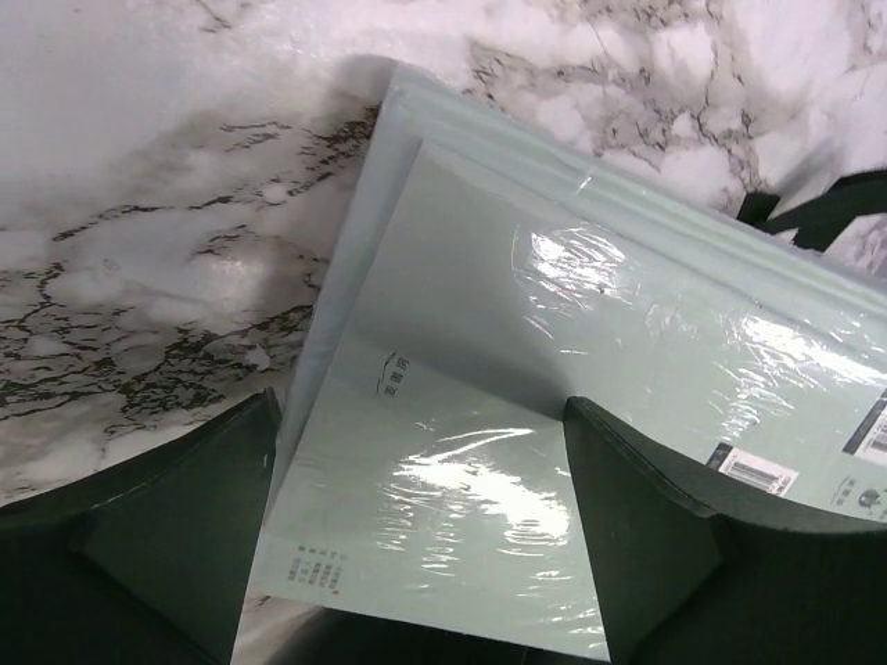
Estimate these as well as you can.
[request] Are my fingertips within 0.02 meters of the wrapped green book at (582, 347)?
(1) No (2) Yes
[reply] (1) No
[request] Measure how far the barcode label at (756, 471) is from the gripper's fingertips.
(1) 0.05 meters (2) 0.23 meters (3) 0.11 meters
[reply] (3) 0.11 meters
